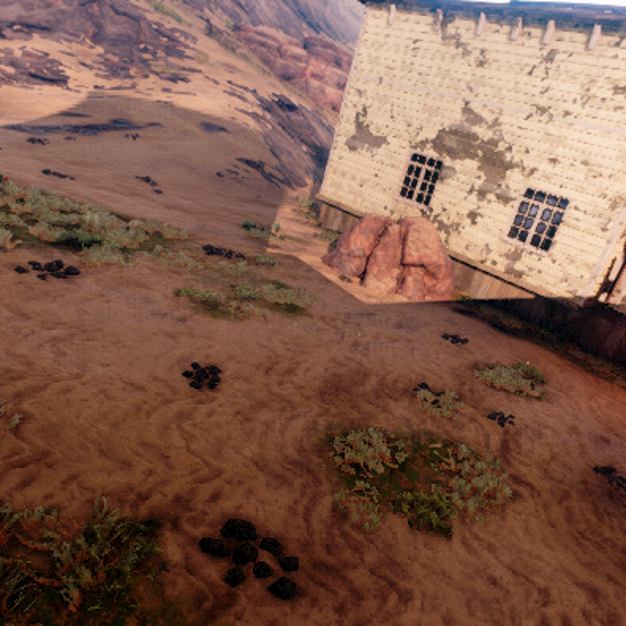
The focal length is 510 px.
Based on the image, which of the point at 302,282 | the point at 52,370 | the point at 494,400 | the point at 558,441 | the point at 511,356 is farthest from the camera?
the point at 302,282

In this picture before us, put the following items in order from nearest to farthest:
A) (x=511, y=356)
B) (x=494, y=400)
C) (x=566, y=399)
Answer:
(x=494, y=400), (x=566, y=399), (x=511, y=356)

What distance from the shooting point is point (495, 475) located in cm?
579

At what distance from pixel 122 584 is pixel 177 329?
4.56 m

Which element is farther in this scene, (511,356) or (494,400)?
(511,356)

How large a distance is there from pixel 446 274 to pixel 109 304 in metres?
8.39

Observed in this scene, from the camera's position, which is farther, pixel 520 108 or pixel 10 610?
pixel 520 108

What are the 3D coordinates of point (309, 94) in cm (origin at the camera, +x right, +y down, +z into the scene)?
(-6, -1664, 4075)

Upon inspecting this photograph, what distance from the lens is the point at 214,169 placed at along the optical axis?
2128cm

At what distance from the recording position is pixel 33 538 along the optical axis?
11.5ft

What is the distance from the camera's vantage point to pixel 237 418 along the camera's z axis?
567 centimetres

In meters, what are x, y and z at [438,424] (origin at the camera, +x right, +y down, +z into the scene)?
(1.73, 1.54, 6.68)

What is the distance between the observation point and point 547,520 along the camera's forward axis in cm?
517

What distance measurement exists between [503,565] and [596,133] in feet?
36.7

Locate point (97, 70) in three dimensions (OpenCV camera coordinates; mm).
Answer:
(-10841, -12243, 28347)

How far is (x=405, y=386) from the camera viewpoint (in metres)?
7.57

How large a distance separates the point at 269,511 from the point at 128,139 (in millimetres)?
19891

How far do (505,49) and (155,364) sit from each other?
492 inches

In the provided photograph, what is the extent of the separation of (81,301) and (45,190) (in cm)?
642

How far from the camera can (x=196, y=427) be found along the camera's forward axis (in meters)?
5.30

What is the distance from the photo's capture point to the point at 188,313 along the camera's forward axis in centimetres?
817

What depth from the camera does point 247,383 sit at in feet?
21.5

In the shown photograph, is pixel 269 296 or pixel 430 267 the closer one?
pixel 269 296
